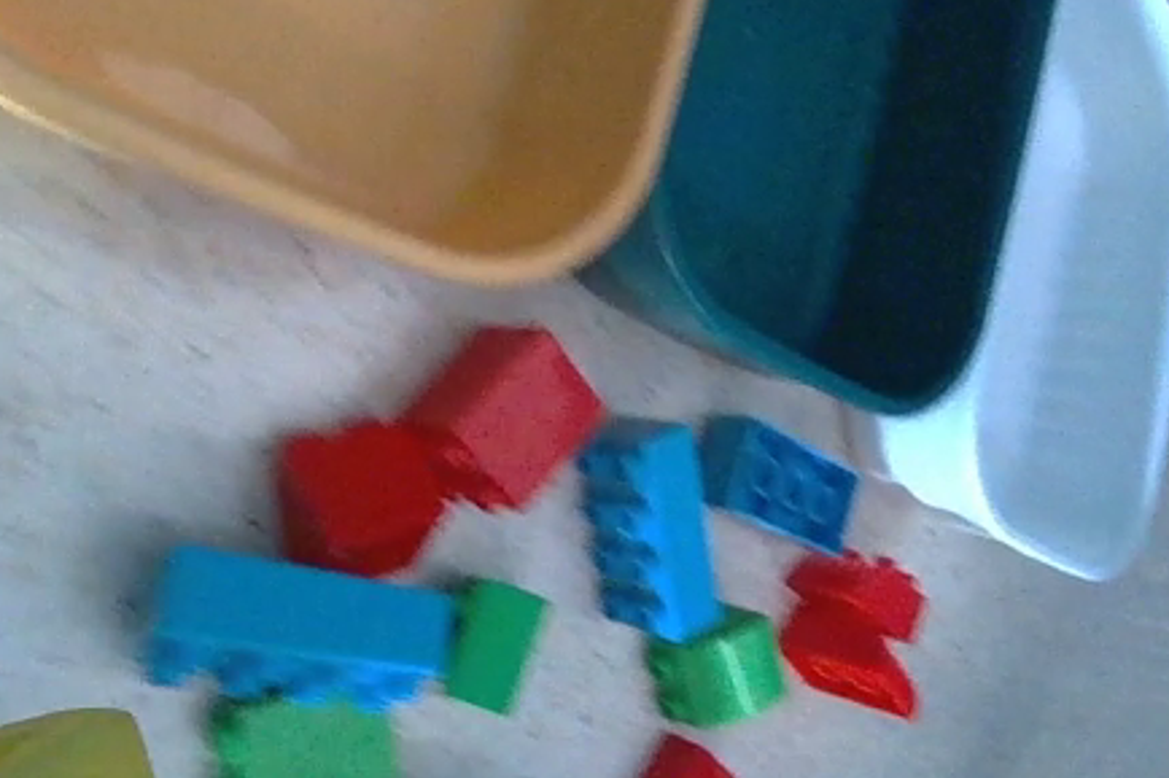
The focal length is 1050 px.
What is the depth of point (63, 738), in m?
0.08
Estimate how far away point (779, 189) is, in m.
0.37
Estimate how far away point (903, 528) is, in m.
0.45
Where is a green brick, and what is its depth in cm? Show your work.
Position in the image: (281, 749)
Endpoints: (216, 767), (397, 767)
Span in the image = 397 - 216 = 181 px
Actual span ≈ 4.4 cm
Distance from the camera = focal length · actual span / span in the image = 1050 · 4.4 / 181 = 25.5 cm
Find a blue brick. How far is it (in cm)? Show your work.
Position in the image: (300, 633)
Endpoints: (154, 610), (446, 661)
Span in the image = √((446 - 154)² + (661 - 610)²) = 296 px
Actual span ≈ 6.4 cm
Distance from the camera = focal length · actual span / span in the image = 1050 · 6.4 / 296 = 22.7 cm
